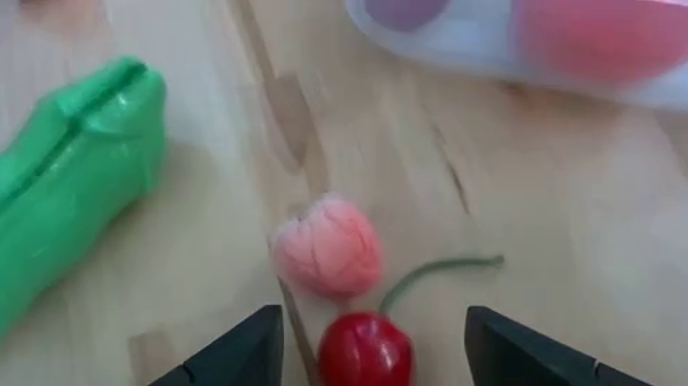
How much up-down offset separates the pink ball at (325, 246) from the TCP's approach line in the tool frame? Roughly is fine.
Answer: 2 cm up relative to the gripper axis.
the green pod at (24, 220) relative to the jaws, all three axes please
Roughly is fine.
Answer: 8 cm left, 3 cm up and 0 cm forward, gripper frame.
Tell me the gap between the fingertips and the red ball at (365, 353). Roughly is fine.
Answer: Close to 1 cm.
